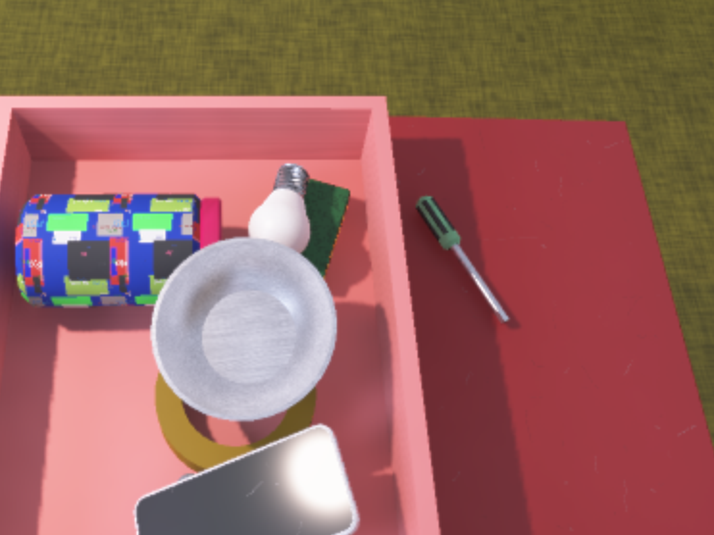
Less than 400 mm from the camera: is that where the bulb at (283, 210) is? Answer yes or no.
No.
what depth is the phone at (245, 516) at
534 mm.
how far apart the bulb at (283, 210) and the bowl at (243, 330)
91 mm.
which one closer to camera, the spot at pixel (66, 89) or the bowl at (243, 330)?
The bowl at (243, 330).
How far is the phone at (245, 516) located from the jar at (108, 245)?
200 mm.
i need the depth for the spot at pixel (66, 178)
674 mm.
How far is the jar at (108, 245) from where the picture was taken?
565 mm.
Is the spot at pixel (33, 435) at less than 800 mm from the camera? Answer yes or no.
Yes.
